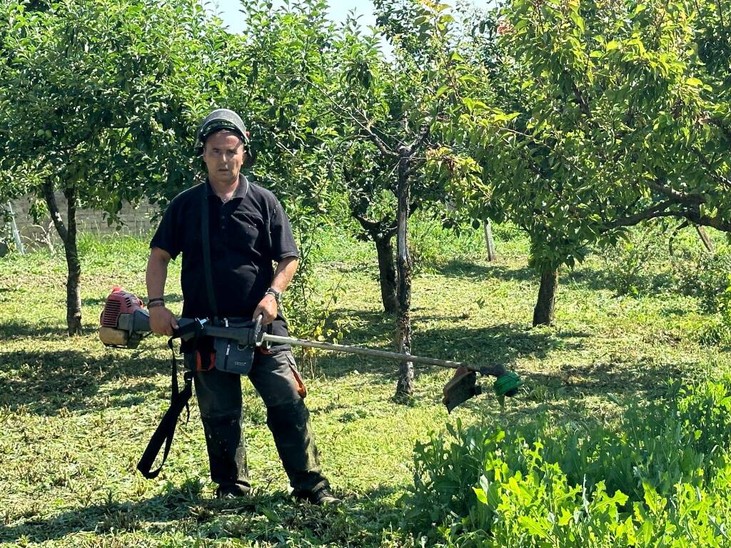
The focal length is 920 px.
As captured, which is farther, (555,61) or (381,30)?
(381,30)

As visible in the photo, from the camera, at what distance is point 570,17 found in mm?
5742

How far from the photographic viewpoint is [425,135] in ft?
25.3

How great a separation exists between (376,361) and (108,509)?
526cm

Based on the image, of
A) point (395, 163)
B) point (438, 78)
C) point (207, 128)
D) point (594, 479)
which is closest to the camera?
point (594, 479)

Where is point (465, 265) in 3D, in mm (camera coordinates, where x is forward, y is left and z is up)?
(17672, -1920, 171)

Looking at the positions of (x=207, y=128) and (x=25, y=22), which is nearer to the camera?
(x=207, y=128)

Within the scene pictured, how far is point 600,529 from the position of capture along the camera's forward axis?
3027mm

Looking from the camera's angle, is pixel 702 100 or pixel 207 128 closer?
pixel 207 128

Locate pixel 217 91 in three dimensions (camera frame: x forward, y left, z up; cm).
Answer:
(822, 132, 162)

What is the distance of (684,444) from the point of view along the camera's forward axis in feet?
13.6

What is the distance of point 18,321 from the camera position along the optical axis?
12312 mm

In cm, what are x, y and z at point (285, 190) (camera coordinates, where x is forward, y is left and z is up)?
(761, 66, 69)

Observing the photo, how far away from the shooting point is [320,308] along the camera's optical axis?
8508 millimetres

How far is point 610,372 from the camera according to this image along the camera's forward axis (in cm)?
899

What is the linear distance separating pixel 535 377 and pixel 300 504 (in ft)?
15.1

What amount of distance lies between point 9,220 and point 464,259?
8960 mm

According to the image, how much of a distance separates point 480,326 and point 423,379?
130 inches

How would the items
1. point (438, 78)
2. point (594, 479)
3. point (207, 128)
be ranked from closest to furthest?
1. point (594, 479)
2. point (207, 128)
3. point (438, 78)

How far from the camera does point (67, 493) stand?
17.3 ft

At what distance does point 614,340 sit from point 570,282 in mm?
4680

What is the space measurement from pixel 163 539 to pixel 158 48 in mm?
4472

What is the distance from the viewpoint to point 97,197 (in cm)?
1074
